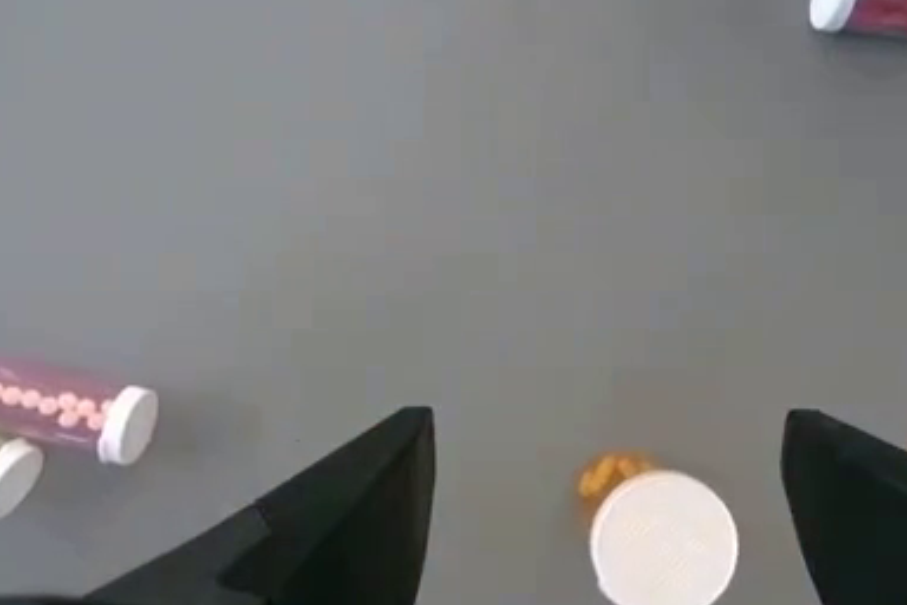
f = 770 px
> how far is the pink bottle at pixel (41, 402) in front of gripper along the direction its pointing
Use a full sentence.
Projected onto the approach axis, the distance from the fingertips to the pink bottle at pixel (41, 402) comes to 14 cm.
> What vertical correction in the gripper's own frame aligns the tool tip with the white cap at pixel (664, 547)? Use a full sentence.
The up/down offset of the white cap at pixel (664, 547) from the tool axis, in the tool frame, is 9 cm down.
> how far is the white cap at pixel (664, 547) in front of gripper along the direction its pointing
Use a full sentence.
Projected onto the approach axis, the distance from the fingertips to the white cap at pixel (664, 547) comes to 10 cm.
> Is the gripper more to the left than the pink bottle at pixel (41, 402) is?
nope
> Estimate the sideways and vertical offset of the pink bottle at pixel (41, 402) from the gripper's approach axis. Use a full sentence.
To line the gripper up with the pink bottle at pixel (41, 402) in its own frame, it should move 19 cm left and 7 cm down.
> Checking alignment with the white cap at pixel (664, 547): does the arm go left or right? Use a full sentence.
In the photo, the white cap at pixel (664, 547) is found to the right of the gripper.
